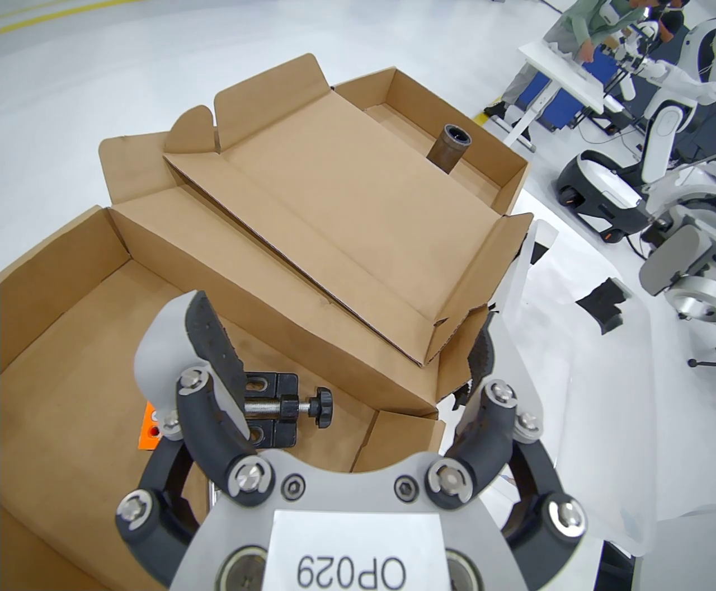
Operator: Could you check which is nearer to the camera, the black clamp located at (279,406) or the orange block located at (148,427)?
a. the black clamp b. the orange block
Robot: b
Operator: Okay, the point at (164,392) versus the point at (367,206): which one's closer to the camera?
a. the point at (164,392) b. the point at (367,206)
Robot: a
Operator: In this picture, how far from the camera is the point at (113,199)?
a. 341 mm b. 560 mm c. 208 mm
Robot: c
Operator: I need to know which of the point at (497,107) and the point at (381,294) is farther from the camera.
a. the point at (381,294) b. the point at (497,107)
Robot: b
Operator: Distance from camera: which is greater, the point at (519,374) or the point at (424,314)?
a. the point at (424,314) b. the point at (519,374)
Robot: a
